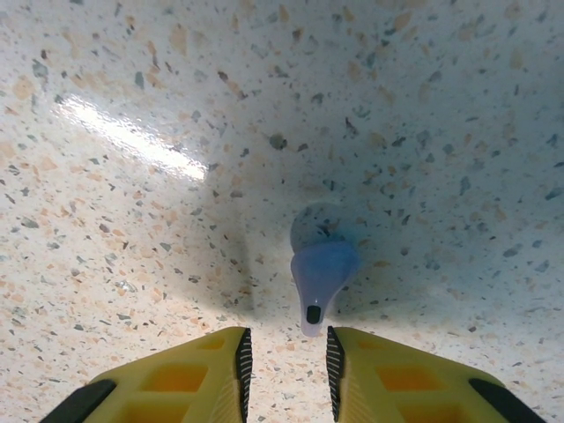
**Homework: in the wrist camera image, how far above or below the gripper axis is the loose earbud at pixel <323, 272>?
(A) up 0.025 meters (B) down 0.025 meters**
(A)

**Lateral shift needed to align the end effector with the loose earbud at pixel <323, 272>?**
Right 0.008 meters

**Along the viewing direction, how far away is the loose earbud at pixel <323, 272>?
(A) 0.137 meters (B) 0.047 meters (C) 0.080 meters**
(C)

